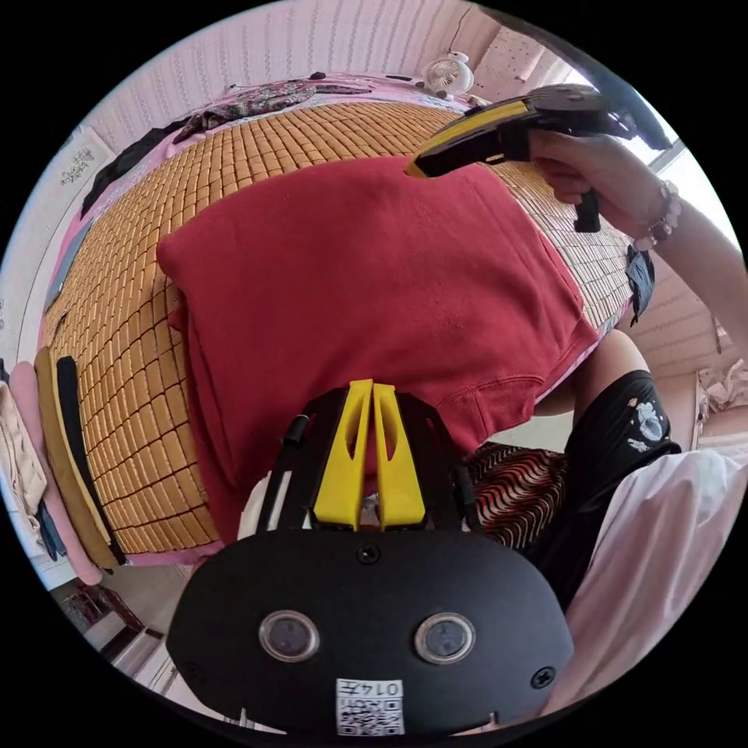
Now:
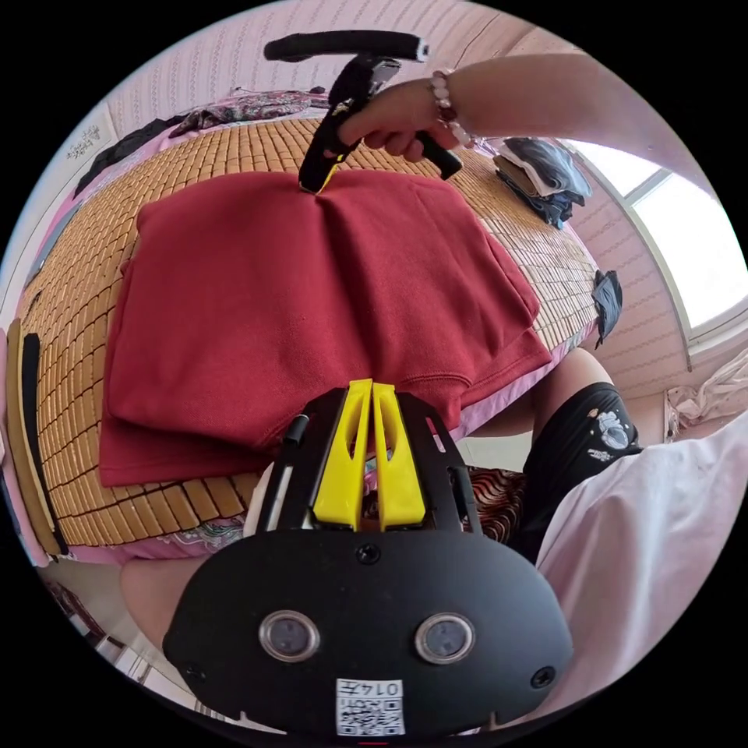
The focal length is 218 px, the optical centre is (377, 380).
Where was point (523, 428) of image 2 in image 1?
[566, 408]
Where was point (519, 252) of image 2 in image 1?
[555, 233]
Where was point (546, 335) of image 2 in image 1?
[587, 319]
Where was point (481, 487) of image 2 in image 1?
[525, 467]
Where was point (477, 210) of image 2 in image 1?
[511, 191]
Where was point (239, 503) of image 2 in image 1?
hidden
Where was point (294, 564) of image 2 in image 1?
on the gripper
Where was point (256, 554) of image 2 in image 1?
on the gripper
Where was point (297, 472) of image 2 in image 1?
on the gripper
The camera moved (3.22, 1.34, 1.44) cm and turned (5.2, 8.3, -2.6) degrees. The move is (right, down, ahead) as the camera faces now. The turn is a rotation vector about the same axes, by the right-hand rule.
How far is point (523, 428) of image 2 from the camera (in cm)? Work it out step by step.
Same point in image 1: (566, 408)
Lens distortion: too large to triangulate
Estimated depth ~ 47.4 cm
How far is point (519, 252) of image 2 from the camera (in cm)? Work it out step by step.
Same point in image 1: (555, 233)
Lens distortion: too large to triangulate
Estimated depth ~ 36.0 cm
